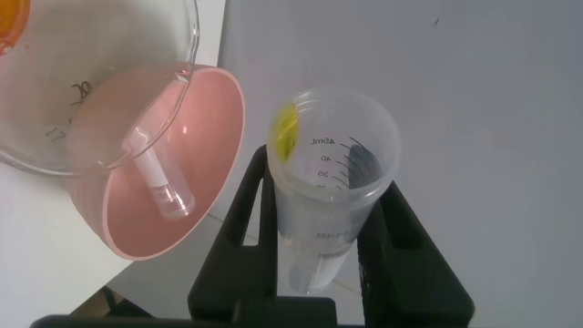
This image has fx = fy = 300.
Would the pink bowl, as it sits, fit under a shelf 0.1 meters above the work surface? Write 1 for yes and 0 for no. 1
